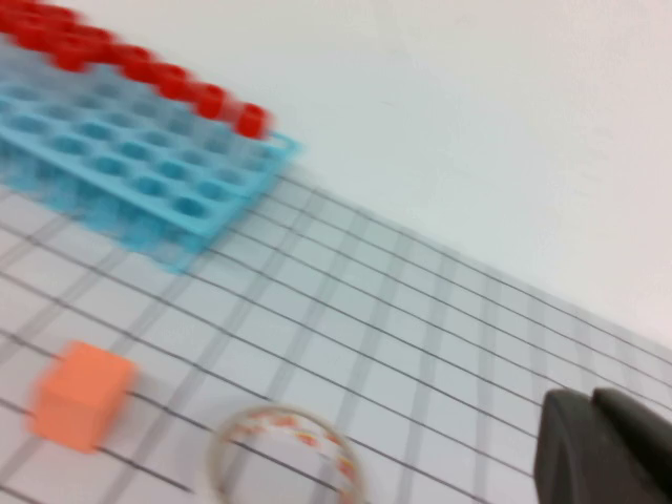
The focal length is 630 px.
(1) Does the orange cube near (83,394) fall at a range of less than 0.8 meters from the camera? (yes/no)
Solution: Yes
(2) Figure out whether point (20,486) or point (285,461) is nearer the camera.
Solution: Point (20,486)
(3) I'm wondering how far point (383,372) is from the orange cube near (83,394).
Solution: 0.226 meters
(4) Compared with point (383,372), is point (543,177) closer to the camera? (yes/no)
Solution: No
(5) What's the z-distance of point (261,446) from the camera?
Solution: 0.378 meters
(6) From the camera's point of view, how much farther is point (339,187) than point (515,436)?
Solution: 0.193 meters
